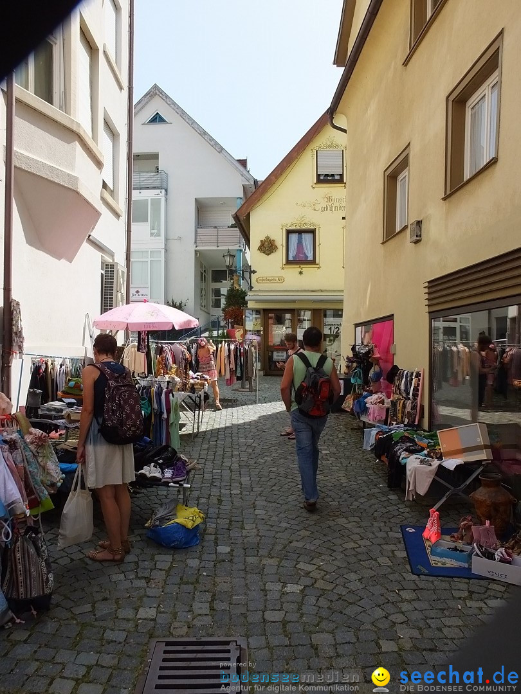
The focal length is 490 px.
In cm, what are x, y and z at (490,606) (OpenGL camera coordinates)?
(161, -182, -343)

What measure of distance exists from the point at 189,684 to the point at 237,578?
3.85ft

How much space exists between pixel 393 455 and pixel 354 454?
1940 millimetres

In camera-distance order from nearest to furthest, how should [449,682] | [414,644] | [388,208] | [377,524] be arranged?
1. [449,682]
2. [414,644]
3. [377,524]
4. [388,208]

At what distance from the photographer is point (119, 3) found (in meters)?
11.4

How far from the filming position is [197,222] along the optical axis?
28.2 meters

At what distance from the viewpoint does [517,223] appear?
4.69 m

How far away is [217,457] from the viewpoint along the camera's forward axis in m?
7.50

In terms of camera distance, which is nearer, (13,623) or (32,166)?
(13,623)

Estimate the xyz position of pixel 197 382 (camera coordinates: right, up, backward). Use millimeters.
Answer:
(-1351, -748, -10461)

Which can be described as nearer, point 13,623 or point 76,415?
point 13,623

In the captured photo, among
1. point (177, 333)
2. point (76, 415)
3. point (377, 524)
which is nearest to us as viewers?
point (377, 524)

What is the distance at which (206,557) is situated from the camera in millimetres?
4172

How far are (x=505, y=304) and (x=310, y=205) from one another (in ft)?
54.1

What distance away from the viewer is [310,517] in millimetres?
5094

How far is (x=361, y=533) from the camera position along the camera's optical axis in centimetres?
470

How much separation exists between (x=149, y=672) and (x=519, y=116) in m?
5.40

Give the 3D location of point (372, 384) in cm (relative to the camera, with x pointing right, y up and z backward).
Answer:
(214, -72, -938)

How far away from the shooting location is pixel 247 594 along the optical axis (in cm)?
358

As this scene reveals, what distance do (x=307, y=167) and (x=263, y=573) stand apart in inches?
755

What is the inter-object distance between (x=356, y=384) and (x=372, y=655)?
24.7 feet

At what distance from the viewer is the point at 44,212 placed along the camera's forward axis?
275 inches

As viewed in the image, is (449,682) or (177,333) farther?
(177,333)
